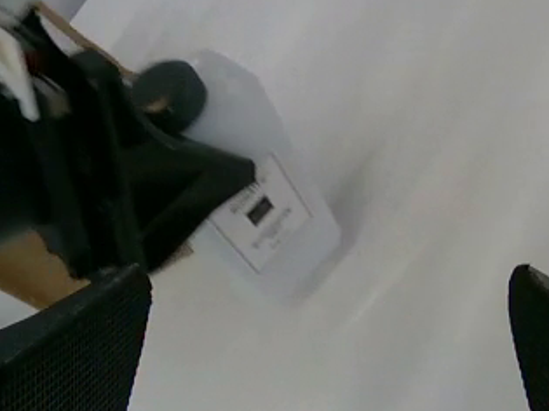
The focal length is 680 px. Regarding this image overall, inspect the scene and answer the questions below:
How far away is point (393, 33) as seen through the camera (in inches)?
21.68

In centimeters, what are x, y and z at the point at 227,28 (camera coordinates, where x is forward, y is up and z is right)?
(66.4, 17.1, -4.5)

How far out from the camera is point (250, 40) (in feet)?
2.096

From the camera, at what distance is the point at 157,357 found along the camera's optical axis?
0.534 meters

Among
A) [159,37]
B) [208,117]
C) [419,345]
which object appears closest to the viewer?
[208,117]

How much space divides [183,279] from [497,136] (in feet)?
0.874

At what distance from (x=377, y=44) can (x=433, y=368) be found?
272 mm

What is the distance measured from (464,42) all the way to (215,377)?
1.021 ft

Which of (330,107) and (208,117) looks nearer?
(208,117)

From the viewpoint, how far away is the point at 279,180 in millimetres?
359

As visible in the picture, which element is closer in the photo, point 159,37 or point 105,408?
point 105,408

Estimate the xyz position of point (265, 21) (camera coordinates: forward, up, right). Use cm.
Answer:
(64.0, 17.2, -0.7)

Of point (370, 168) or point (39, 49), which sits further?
point (370, 168)

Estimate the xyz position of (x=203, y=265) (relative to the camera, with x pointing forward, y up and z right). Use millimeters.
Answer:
(549, -47, -56)

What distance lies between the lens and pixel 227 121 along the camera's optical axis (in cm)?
32.0

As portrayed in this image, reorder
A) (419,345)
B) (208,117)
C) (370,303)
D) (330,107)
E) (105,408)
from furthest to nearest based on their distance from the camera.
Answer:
(330,107), (370,303), (419,345), (208,117), (105,408)

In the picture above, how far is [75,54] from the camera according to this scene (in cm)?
24.3

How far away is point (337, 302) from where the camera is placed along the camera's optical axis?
47.2 cm

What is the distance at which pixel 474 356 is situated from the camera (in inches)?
15.94

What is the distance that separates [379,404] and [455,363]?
5.5 centimetres

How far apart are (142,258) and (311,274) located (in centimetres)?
22.7

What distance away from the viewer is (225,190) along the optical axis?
324 mm

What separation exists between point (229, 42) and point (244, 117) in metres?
0.349
